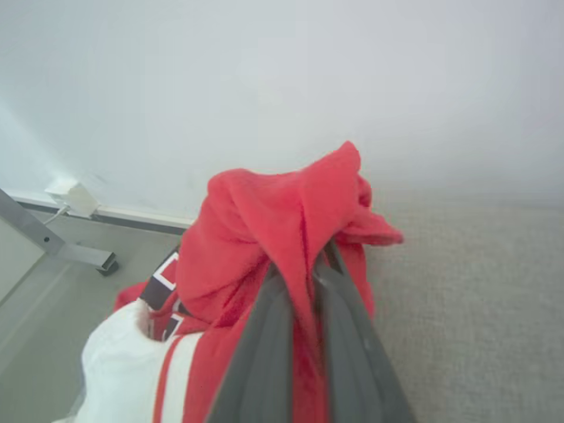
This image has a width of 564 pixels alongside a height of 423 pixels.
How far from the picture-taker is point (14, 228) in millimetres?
601

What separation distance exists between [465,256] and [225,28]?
1.041 feet

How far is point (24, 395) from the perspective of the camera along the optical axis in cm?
46.1

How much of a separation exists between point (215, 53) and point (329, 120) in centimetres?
15.6

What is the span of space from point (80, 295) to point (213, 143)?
1.427ft

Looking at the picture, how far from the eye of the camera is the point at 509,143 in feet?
0.94

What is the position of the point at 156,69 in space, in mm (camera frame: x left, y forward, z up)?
(165, 372, 187)

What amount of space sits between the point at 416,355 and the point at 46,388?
1.990ft

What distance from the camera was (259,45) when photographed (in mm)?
305

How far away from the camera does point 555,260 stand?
165 millimetres

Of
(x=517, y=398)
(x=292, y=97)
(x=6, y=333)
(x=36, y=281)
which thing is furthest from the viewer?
(x=36, y=281)

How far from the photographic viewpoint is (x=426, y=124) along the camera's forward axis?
304 mm

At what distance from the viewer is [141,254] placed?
644 mm

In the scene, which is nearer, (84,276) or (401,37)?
(401,37)

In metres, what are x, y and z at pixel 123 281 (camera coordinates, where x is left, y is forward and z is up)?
(0.328, 0.599, -0.144)

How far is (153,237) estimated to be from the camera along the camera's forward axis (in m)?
0.67

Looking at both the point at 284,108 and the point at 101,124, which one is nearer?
the point at 284,108
